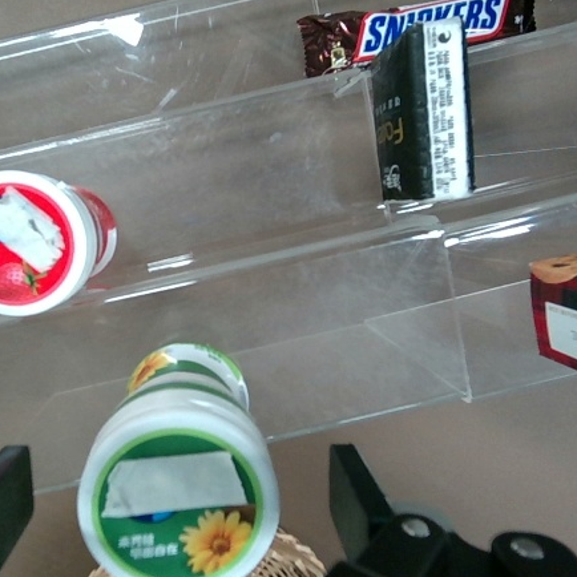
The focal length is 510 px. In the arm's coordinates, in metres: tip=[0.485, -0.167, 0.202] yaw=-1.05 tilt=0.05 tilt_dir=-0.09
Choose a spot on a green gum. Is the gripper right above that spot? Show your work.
Green gum: pixel (178, 492)
Spot straight below the gripper: (182, 450)
Offset right in the image ≈ 0.000 m
Offset up in the image ≈ -0.001 m
Image right, in the arm's axes = (cos(yaw), sin(yaw)) = (cos(-1.05), sin(-1.05)) = (0.498, -0.867)
Image up, in the arm's axes = (-sin(yaw), cos(yaw)) = (0.867, 0.498)
Move = offset right × image right + offset up × image up = 0.000 × (0.498, -0.867) + (-0.001) × (0.867, 0.498) = (-0.001, 0.000) m
Target = tip + move = (0.485, -0.167) + (-0.001, 0.000) = (0.484, -0.167) m
Distance to move = √((-0.001)² + 0.000²) = 0.001 m
Lined up (within 0.02 m)? 0.001 < 0.02, so yes
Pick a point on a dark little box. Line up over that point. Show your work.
Dark little box: pixel (423, 111)
Spot straight below the gripper: (182, 450)
Offset right in the image ≈ 0.102 m
Offset up in the image ≈ 0.114 m
Image right, in the arm's axes = (cos(yaw), sin(yaw)) = (cos(-1.05), sin(-1.05)) = (0.498, -0.867)
Image up, in the arm's axes = (-sin(yaw), cos(yaw)) = (0.867, 0.498)
Move = offset right × image right + offset up × image up = 0.102 × (0.498, -0.867) + 0.114 × (0.867, 0.498) = (0.150, -0.032) m
Target = tip + move = (0.485, -0.167) + (0.150, -0.032) = (0.635, -0.199) m
Distance to move = √(0.150² + (-0.032)²) = 0.153 m
Lined up to begin with (within 0.02 m)? 0.153 ≥ 0.02, so no
